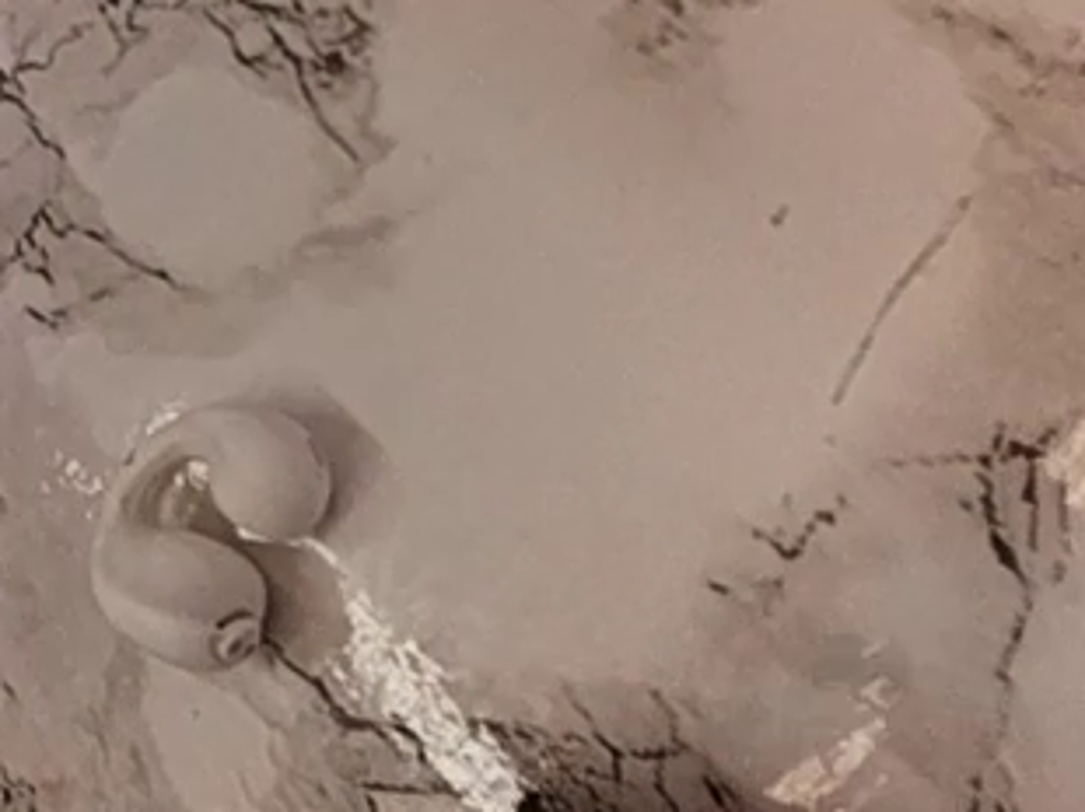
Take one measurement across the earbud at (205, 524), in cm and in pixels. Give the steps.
Physical size ≈ 2.9 cm
Edges: (143, 650), (262, 412)
Size in the image = √((262 - 143)² + (650 - 412)²) = 266 px
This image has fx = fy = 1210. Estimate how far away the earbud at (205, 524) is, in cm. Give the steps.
Distance from the camera = focal length × physical size / size in the image = 1210 × 2.9 / 266 = 13.2 cm
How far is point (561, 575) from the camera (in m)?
0.112
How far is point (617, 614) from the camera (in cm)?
10.9
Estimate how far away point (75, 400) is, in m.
0.146
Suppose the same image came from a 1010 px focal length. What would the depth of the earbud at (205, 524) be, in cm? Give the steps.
Distance from the camera = focal length × physical size / size in the image = 1010 × 2.9 / 266 = 11.0 cm
